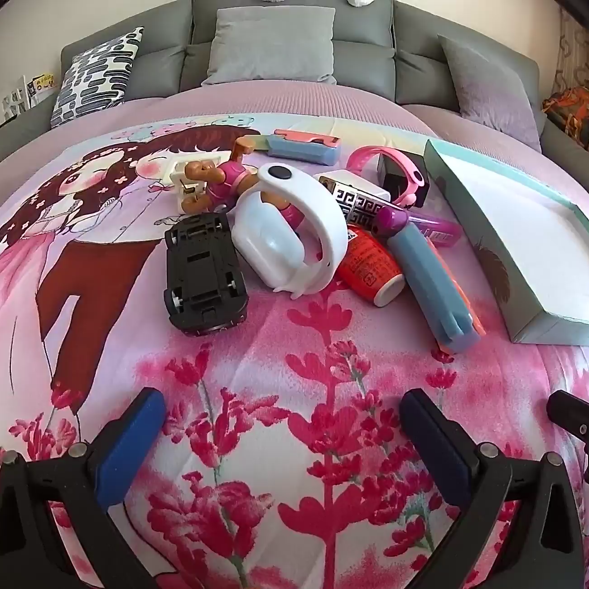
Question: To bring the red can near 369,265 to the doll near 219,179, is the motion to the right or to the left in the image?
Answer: left

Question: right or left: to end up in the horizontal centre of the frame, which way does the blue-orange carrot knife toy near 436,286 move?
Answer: left

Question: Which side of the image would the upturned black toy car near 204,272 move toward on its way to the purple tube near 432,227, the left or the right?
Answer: right

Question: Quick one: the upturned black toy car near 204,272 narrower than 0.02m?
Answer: no

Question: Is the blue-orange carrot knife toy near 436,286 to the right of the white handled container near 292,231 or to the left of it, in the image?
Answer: right

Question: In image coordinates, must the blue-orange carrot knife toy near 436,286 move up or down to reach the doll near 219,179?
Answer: up

